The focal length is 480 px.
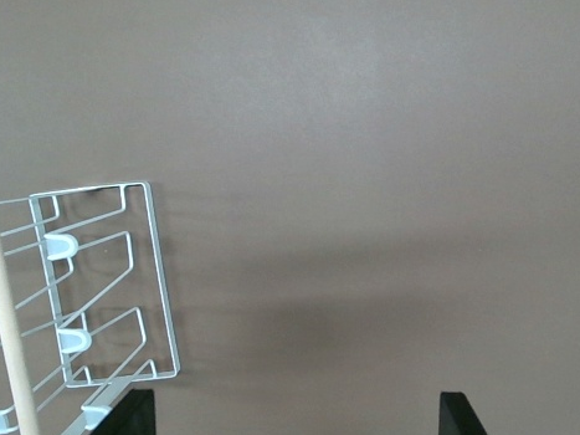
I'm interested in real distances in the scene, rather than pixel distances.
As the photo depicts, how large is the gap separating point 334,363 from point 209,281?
0.562 ft

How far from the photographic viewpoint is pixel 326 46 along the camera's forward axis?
19.77 inches

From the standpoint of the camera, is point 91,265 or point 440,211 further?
point 91,265

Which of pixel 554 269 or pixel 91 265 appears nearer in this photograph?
pixel 554 269

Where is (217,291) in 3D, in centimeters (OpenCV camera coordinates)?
(-8.0, 8.3, 55.3)

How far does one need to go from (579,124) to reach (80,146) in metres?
0.540

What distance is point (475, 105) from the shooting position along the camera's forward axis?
0.495 meters

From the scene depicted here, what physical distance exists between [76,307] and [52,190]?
0.136m

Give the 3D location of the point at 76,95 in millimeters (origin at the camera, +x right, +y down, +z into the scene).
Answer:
(-229, -132, 537)

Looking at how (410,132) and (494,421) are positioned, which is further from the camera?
(494,421)

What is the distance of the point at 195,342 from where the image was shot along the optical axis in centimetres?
56.5

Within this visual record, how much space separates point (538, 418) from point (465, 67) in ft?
1.343

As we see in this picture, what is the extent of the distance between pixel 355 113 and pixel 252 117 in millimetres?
110

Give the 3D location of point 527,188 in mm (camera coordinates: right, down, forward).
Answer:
(258, -32, 502)

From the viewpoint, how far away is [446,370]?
0.540 metres

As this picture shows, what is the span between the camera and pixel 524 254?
1.680 ft

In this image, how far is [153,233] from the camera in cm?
54.9

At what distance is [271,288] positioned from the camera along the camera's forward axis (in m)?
0.546

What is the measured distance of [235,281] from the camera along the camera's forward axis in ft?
1.802

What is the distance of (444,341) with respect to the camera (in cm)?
53.6

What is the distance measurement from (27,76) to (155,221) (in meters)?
0.205
